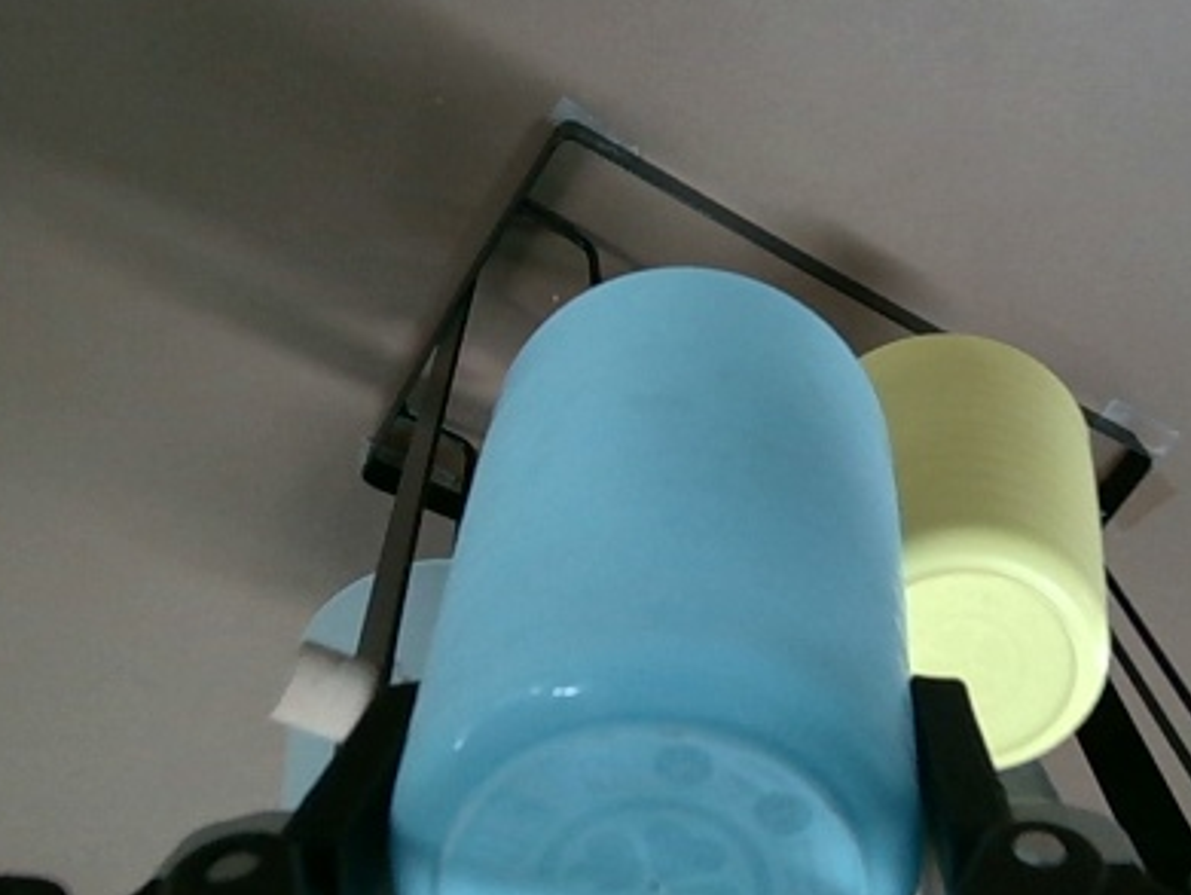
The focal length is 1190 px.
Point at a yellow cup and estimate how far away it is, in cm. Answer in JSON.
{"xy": [990, 529], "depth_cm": 22.9}
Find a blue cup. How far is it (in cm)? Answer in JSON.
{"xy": [667, 670], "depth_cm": 11.9}
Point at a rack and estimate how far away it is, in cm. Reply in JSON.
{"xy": [535, 172], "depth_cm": 34.6}
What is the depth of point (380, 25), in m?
0.326
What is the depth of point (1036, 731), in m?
0.245
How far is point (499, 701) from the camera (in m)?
0.120
